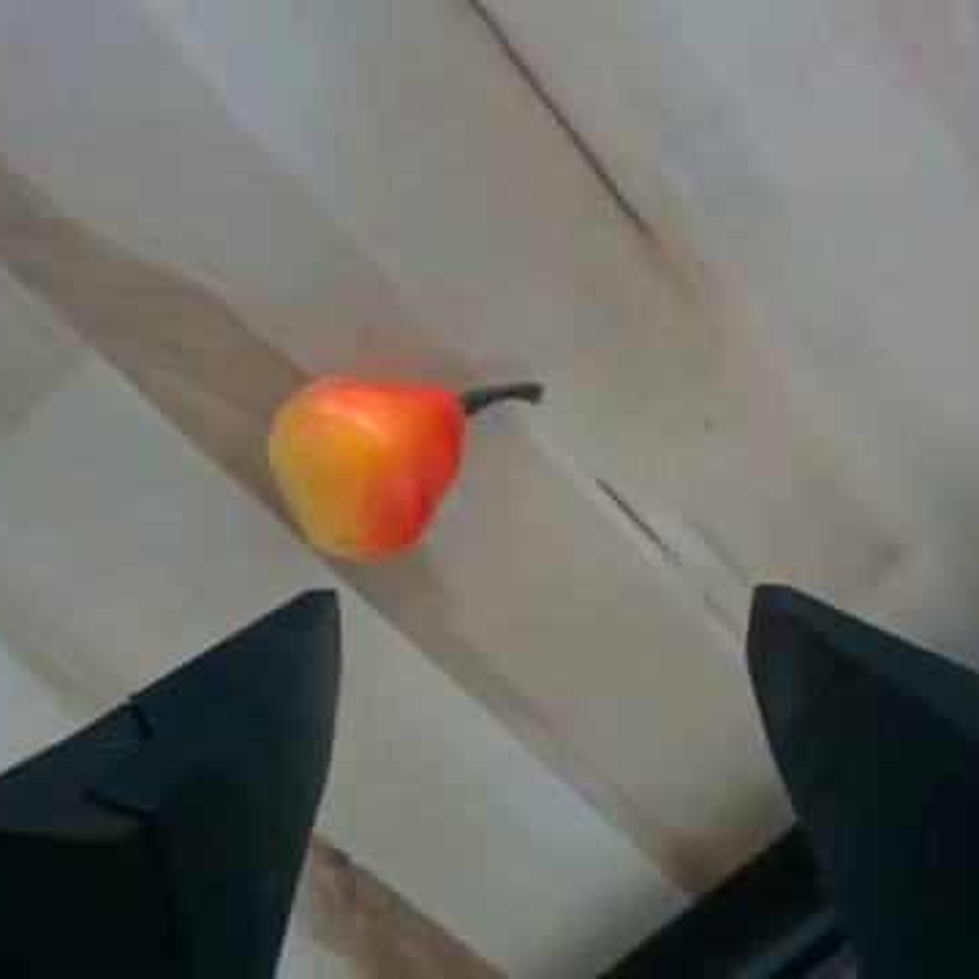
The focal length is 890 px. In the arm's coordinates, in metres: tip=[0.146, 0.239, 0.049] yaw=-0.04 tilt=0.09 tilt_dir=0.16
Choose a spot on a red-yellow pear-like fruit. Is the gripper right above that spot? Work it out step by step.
Red-yellow pear-like fruit: at (365, 463)
Spot straight below the gripper: (510, 480)
Offset right in the picture ≈ -0.025 m
Offset up in the picture ≈ 0.012 m
Picture right, in the arm's axes = (cos(yaw), sin(yaw)) = (cos(-0.04), sin(-0.04)) = (0.999, -0.040)
Picture up, in the arm's axes = (-sin(yaw), cos(yaw)) = (0.040, 0.999)
Move = offset right * picture right + offset up * picture up = -0.025 * (0.999, -0.040) + 0.012 * (0.040, 0.999) = (-0.024, 0.013) m
New position = tip + move = (0.146, 0.239) + (-0.024, 0.013) = (0.122, 0.252) m
Length of the move = sqrt((-0.024)^2 + 0.013^2) = 0.027 m
Lined up (within 0.02 m)? 0.027 >= 0.02, so no
